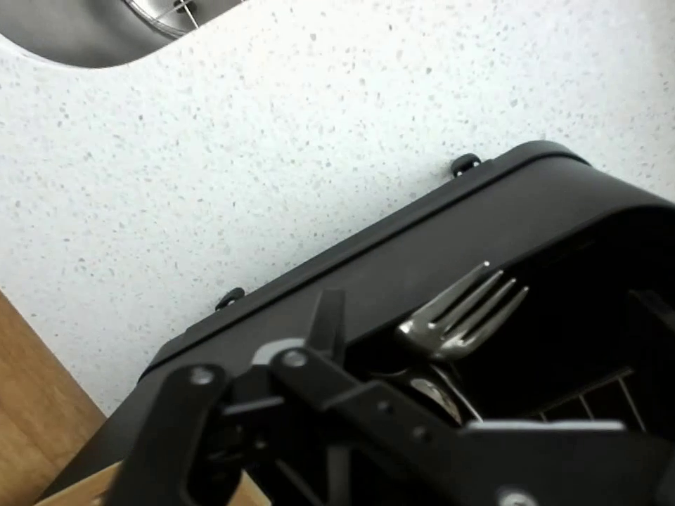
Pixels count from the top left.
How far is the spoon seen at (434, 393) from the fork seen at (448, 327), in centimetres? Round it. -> 3 centimetres or so.
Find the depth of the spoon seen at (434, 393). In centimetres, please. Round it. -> I'd estimate 20 centimetres.
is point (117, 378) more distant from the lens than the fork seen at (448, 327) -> Yes
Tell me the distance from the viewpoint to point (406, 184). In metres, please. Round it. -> I'd say 0.36 metres.
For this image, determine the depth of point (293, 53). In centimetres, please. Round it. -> Estimated at 33 centimetres.
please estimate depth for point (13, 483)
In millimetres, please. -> It's 1769 millimetres away.
